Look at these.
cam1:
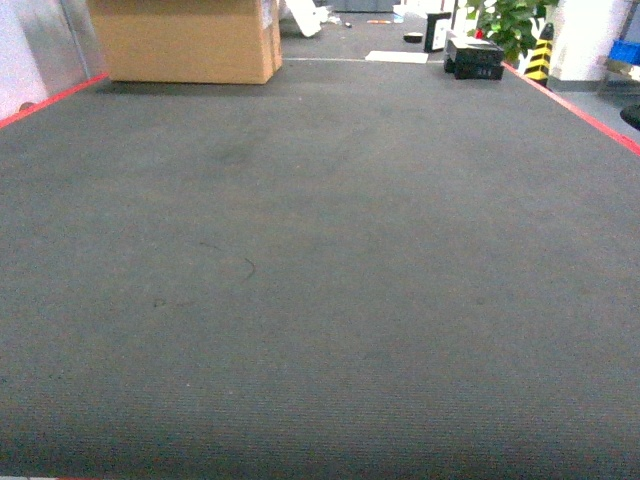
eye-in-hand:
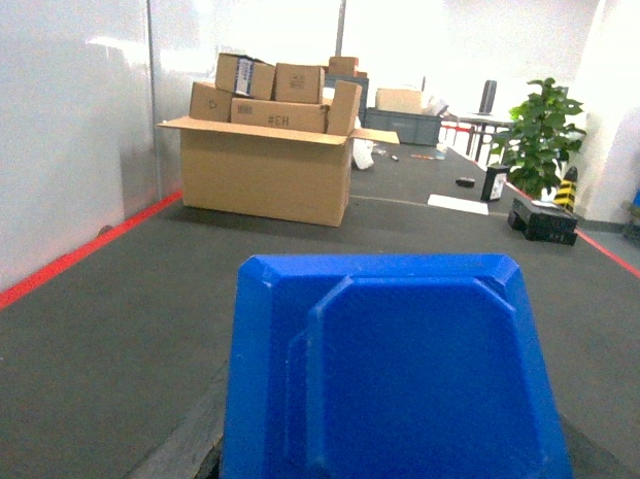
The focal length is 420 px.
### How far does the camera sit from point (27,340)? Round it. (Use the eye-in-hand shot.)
About 24 in from the camera.

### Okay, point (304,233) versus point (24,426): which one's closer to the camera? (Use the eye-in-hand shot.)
Going with point (24,426).

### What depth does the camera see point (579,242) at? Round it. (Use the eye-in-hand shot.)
I'd say 49 in.

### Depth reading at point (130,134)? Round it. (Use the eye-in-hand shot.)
It's 42 in away.

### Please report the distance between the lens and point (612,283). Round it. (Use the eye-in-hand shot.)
Looks like 39 in.

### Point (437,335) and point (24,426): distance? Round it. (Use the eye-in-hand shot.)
About 22 in.

